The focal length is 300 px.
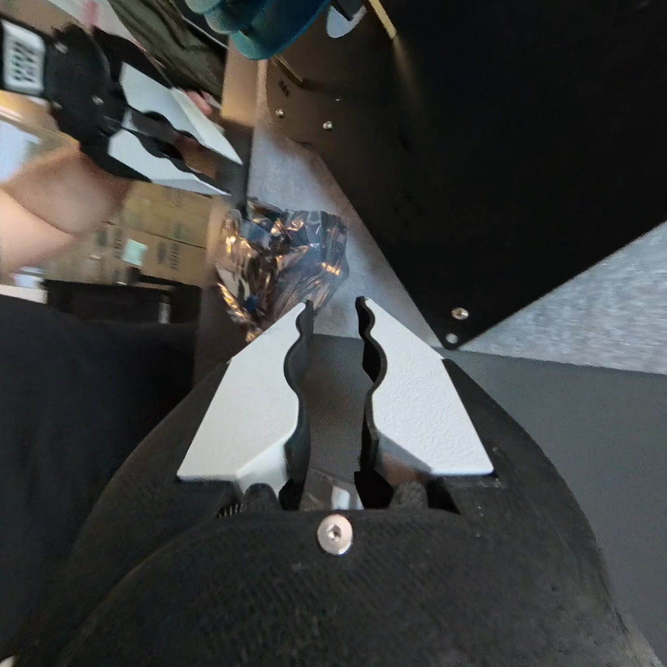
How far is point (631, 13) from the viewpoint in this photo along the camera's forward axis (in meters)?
0.092

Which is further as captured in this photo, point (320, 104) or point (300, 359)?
point (320, 104)

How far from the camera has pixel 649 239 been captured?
3.60 inches

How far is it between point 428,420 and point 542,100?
125mm

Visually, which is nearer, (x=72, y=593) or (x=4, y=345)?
(x=72, y=593)

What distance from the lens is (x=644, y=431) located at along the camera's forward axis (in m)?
0.094

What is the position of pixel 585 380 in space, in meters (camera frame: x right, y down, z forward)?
(0.090, 0.017, 0.104)

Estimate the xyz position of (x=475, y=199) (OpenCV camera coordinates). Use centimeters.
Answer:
(5.9, -5.6, 12.1)

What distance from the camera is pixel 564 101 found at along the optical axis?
0.336 ft

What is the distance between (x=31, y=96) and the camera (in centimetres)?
22.8

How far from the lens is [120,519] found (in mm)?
57

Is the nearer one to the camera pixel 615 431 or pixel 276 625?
pixel 276 625

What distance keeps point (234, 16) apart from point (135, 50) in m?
0.135

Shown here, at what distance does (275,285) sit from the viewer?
17.9 centimetres

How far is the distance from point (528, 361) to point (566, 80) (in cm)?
10.2

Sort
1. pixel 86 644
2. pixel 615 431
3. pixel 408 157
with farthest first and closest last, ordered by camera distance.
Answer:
1. pixel 408 157
2. pixel 615 431
3. pixel 86 644

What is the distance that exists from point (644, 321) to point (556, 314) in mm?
23

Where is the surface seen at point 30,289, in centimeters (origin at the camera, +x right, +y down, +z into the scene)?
(-161.6, -24.0, 161.0)

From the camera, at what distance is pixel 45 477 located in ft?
0.758

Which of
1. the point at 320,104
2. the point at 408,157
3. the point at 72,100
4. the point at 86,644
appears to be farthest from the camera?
the point at 72,100

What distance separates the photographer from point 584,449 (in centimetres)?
10.4

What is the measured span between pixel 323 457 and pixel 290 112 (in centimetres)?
22.8
